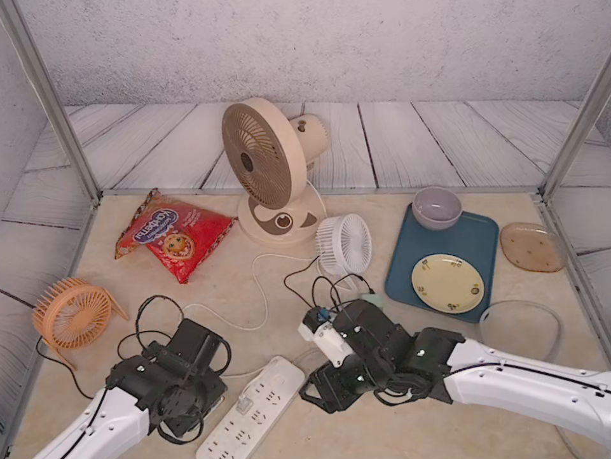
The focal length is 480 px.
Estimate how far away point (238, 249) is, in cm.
112.2
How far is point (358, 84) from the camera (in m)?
1.05
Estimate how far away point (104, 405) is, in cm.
53.1
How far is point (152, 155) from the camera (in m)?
1.19
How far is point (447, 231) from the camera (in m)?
1.14
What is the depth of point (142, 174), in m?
1.24
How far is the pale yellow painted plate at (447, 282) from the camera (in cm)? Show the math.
Endpoints: (411, 282), (483, 282)
Actual size ≈ 15.6 cm
Size in the image = 483 − 411 = 72 px
Distance = focal length × actual size ÷ size in the image = 480 × 15.6 ÷ 72 = 104.0 cm
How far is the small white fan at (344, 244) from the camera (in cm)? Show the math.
Endpoints: (317, 226), (370, 262)
Actual size ≈ 14.1 cm
Size in the image = √((370 − 317)² + (262 − 226)²) = 64 px
Distance = focal length × actual size ÷ size in the image = 480 × 14.1 ÷ 64 = 105.8 cm
